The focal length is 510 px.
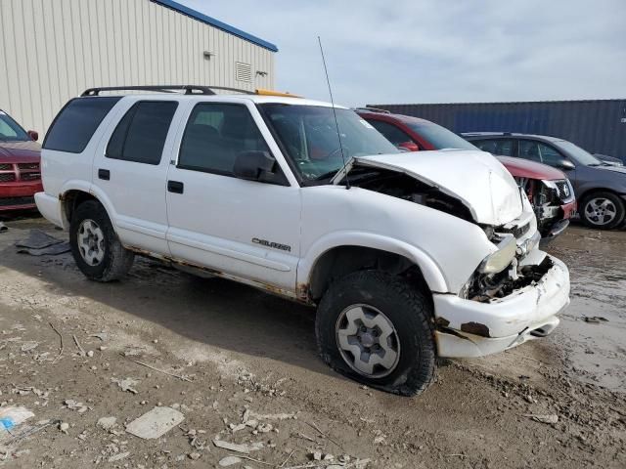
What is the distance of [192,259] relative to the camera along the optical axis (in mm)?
4094

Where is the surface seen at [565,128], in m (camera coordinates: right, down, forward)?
(8.56, -3.59, 17.33)

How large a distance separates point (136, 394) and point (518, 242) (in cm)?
264

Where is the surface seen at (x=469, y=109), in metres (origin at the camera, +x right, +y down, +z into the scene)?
(5.77, -4.58, 18.81)

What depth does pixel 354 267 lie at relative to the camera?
3.44 meters

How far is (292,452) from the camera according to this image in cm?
257

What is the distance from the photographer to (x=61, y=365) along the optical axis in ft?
11.2

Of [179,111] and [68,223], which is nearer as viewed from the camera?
[179,111]

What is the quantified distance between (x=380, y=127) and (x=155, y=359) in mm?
4598

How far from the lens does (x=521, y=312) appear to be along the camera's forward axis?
2.88m

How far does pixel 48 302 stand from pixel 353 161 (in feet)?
10.2

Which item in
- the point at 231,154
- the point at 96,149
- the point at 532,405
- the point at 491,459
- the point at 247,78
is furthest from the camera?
the point at 247,78

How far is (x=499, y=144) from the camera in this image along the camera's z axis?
29.4ft

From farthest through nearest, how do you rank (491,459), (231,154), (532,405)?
(231,154) > (532,405) > (491,459)

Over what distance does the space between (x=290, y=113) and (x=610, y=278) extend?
433 cm

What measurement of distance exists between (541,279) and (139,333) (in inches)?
116

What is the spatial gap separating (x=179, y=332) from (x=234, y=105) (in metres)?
1.82

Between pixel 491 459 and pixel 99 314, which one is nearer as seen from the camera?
pixel 491 459

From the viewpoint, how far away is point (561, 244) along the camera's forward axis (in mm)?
7539

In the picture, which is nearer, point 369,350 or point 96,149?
point 369,350

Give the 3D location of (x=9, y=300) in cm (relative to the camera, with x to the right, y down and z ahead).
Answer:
(-272, 59, 458)

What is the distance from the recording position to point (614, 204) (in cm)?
860

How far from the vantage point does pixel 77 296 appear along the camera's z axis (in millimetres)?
4754
